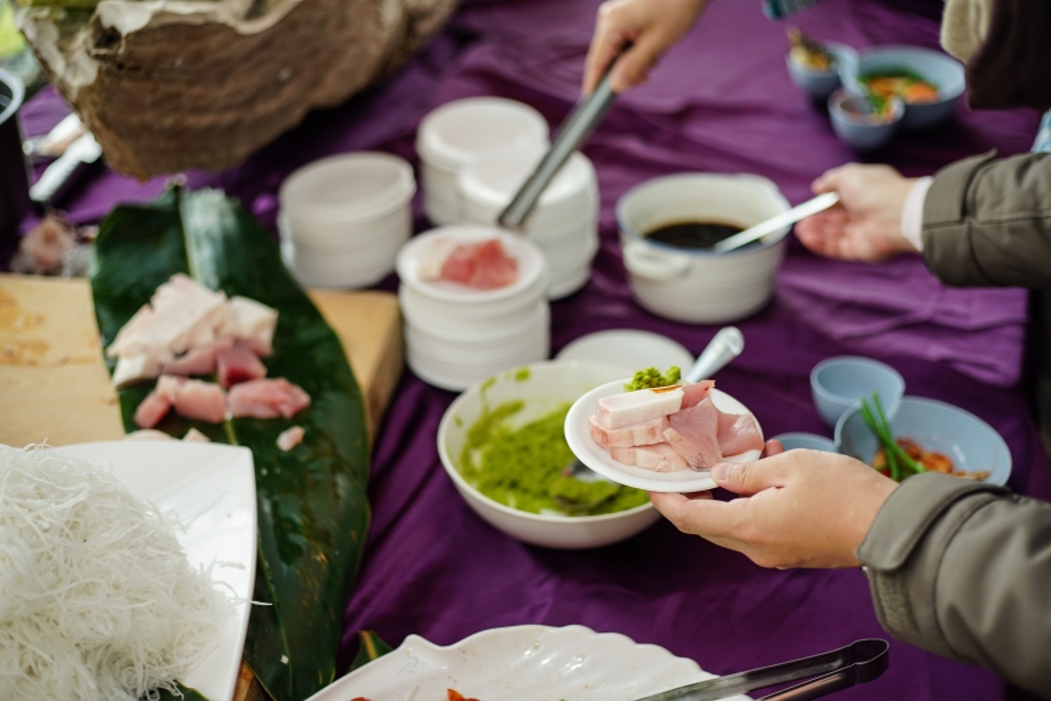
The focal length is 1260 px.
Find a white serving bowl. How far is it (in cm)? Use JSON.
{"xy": [537, 404], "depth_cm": 89.4}
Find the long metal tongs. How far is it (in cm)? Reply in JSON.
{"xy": [560, 150], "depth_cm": 98.4}
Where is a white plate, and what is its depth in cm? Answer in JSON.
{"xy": [639, 472], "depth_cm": 69.5}
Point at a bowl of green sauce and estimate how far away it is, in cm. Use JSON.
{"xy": [535, 458], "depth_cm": 83.7}
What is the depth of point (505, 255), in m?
0.97
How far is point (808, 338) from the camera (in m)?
1.00
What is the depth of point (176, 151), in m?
1.01
